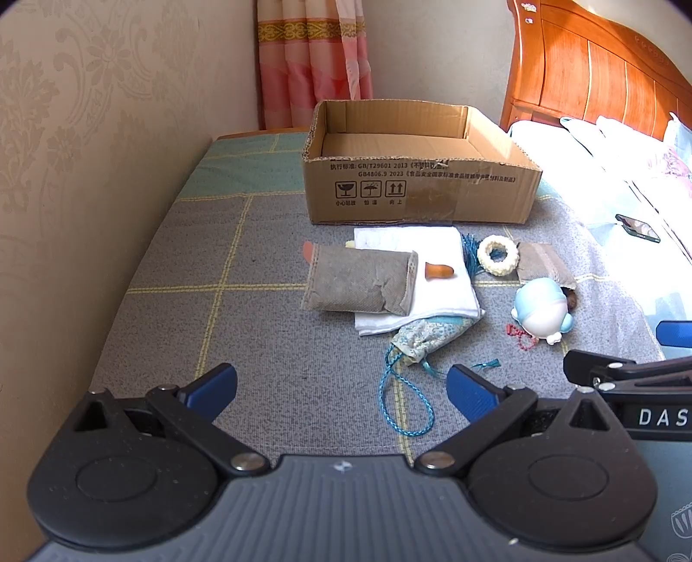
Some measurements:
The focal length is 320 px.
the folded white cloth located at (445, 299) ↔ the blue-and-white toy located at (543, 311) distance ... 80 mm
closer to camera (point (181, 55) vs point (561, 367)) ... point (561, 367)
est. distance the grey checked blanket located at (268, 346) to the open cardboard box located at (415, 190) ... 199 mm
more distant of the open cardboard box located at (415, 190) / the blue-and-white toy located at (543, 311) ... the open cardboard box
estimated depth of the grey pouch located at (359, 281) ... 243 mm
relative depth point (517, 122) wrt the folded white cloth located at (445, 299) ... 760 mm
